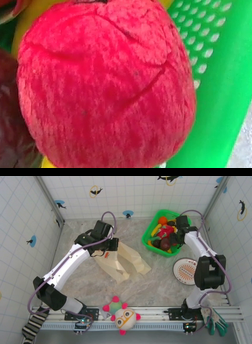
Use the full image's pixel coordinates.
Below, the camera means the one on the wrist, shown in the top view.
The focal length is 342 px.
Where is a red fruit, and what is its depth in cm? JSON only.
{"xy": [106, 82], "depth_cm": 10.0}
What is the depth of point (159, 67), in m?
0.105
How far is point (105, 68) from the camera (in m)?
0.100
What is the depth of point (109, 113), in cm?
10.1
